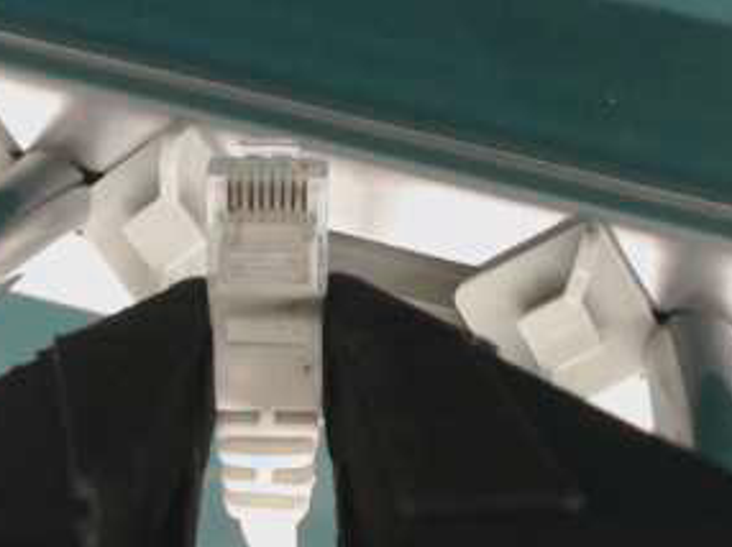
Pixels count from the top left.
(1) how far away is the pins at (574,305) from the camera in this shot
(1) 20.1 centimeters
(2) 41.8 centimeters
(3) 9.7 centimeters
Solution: 1
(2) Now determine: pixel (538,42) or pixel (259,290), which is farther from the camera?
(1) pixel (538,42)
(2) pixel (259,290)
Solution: 1
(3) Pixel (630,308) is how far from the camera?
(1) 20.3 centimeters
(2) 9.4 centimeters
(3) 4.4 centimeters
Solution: 1
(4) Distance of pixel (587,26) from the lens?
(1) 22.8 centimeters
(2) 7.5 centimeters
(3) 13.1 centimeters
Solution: 1
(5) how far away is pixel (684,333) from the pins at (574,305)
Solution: 1.3 centimeters
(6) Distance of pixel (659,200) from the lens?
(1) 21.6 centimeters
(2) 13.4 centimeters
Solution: 1
